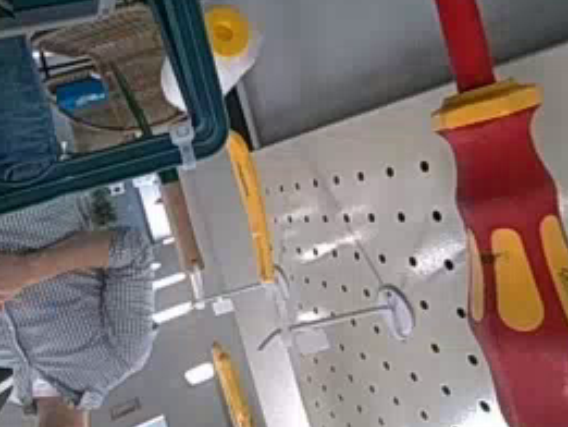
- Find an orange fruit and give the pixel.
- I don't see any orange fruit in this image.
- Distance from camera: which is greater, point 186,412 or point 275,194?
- Point 186,412 is more distant.
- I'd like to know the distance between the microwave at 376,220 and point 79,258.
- I can't spot any microwave.
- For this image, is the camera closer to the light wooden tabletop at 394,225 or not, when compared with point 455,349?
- I don't see a light wooden tabletop.
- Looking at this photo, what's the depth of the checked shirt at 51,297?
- Roughly 33.9 inches from the viewpoint.
